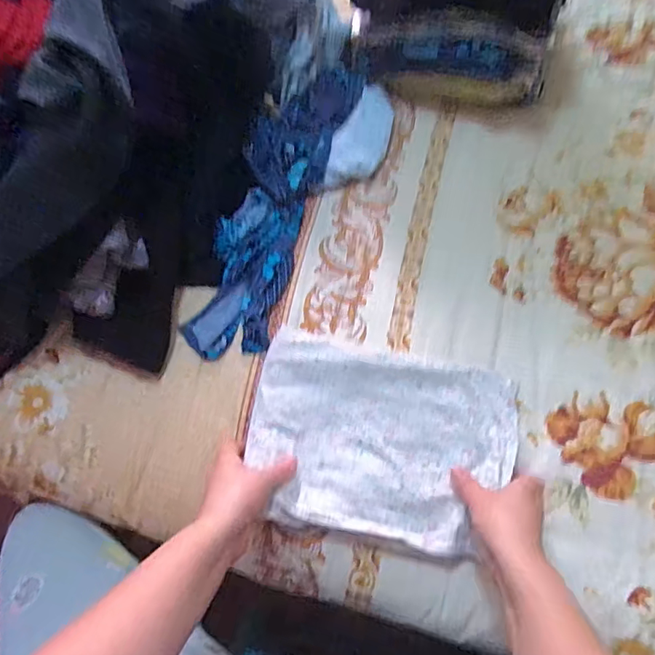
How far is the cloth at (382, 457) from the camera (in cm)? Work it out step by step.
Edges: (248, 420), (512, 477)
True size: about 27.0 cm
Apparent size = sqrt((512 - 248)^2 + (477 - 420)^2) = 270 px
Focal length: about 530 px
Depth = focal length * true size / apparent size = 530 * 27.0 / 270 = 53.0 cm
